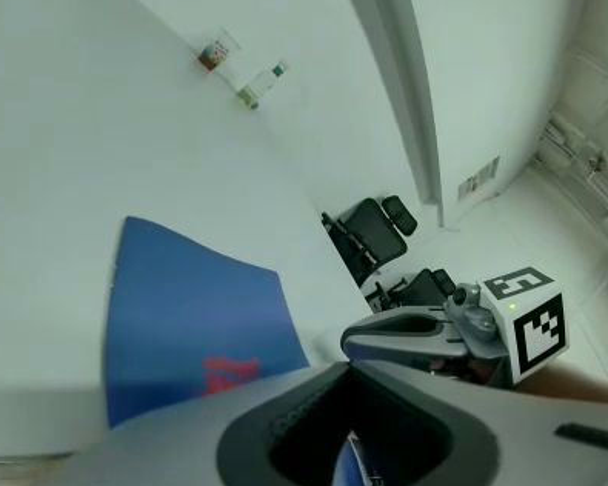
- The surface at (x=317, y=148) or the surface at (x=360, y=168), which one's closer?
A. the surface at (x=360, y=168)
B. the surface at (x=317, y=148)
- B.
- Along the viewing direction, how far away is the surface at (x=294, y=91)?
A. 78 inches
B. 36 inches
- B.
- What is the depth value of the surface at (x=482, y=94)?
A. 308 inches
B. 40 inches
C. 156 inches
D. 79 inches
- B.
